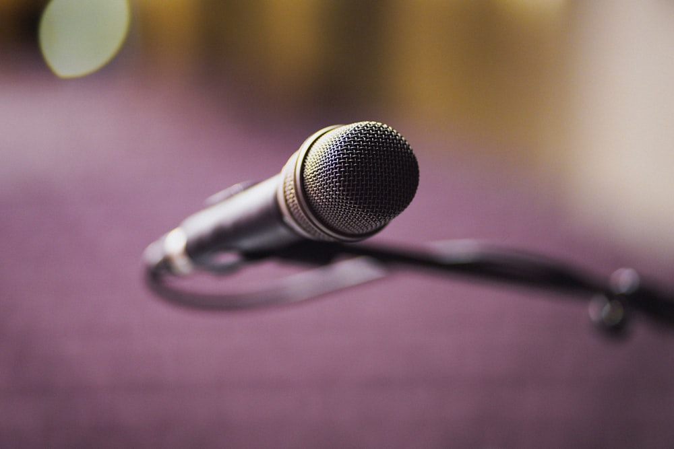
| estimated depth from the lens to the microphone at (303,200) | 28 cm |
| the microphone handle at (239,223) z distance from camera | 33 cm |
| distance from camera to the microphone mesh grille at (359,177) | 27 cm |
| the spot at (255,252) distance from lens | 35 cm |
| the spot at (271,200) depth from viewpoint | 31 cm |
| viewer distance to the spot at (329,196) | 28 cm |
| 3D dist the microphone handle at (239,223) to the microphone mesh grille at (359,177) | 8 cm |
